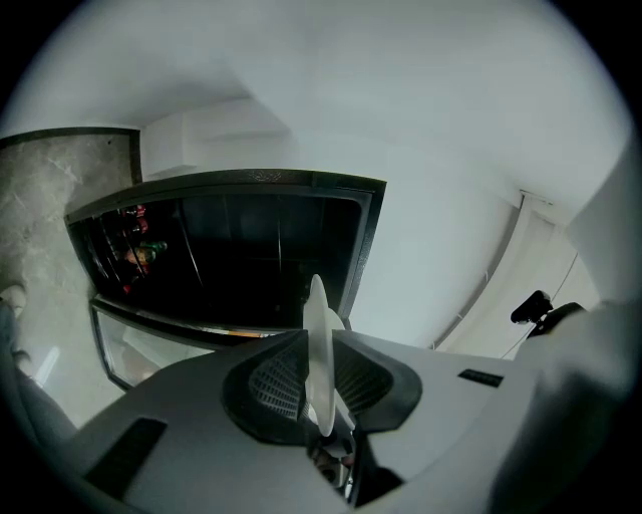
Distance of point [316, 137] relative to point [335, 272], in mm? 522 mm.
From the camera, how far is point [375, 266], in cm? 83.4 cm.
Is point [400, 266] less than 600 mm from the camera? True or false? False.
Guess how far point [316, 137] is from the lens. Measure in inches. 19.3 in.
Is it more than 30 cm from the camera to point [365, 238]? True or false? False.
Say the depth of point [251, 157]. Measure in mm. 499 mm.
